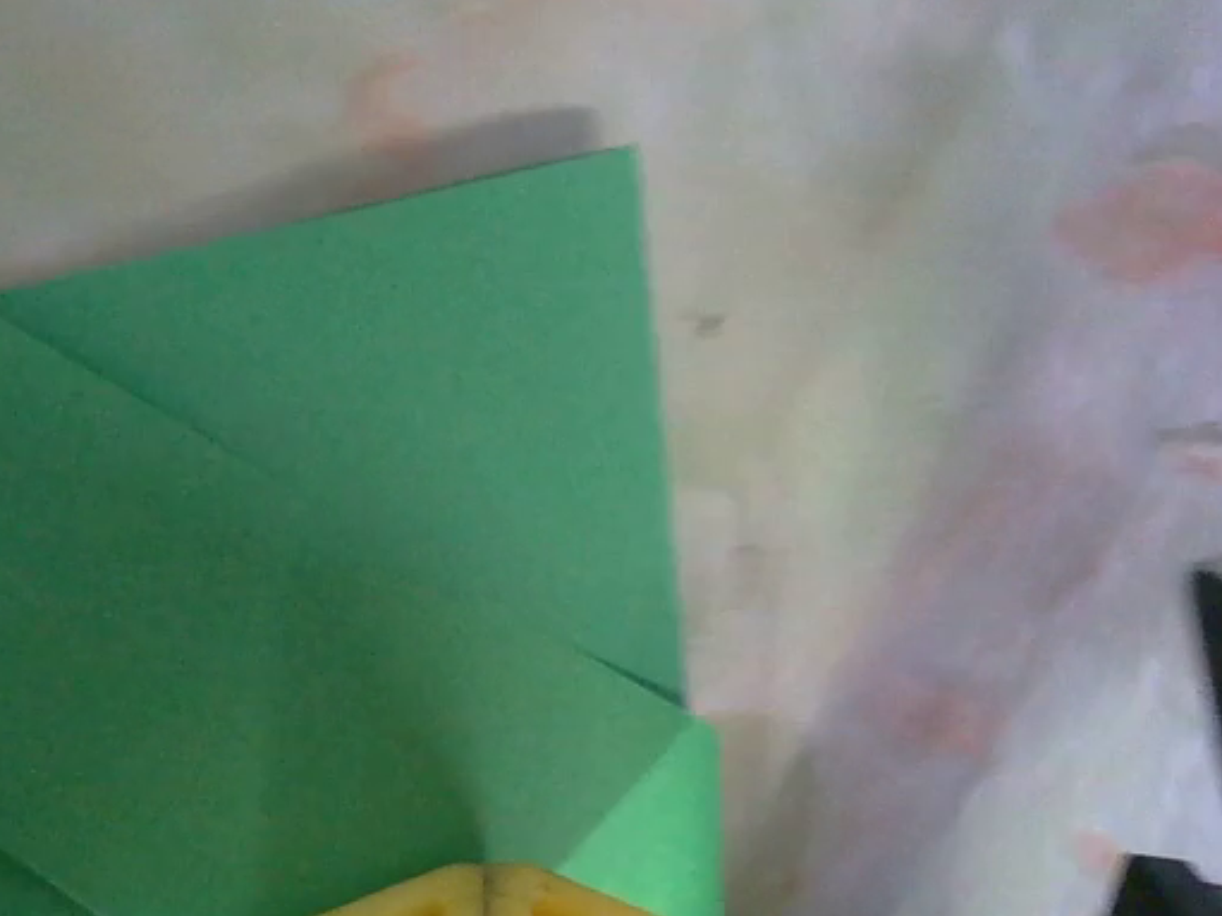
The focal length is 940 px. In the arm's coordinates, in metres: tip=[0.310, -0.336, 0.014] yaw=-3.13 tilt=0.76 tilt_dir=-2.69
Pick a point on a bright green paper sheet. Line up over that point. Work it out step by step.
Bright green paper sheet: at (137, 718)
Going straight down, the gripper lands at: (486, 855)
Gap right in the picture: about -0.036 m
Gap up in the picture: about 0.025 m
Picture right, in the arm's axes = (cos(yaw), sin(yaw)) = (cos(-3.13), sin(-3.13)) = (-1.000, -0.012)
Picture up, in the arm's axes = (-sin(yaw), cos(yaw)) = (0.012, -1.000)
Move = gap right * picture right + gap up * picture up = -0.036 * (-1.000, -0.012) + 0.025 * (0.012, -1.000) = (0.036, -0.025) m
New position = tip + move = (0.310, -0.336) + (0.036, -0.025) = (0.346, -0.361) m
Length of the move = sqrt(0.036^2 + (-0.025)^2) = 0.044 m
Already lined up (within 0.02 m)? 0.044 >= 0.02, so no
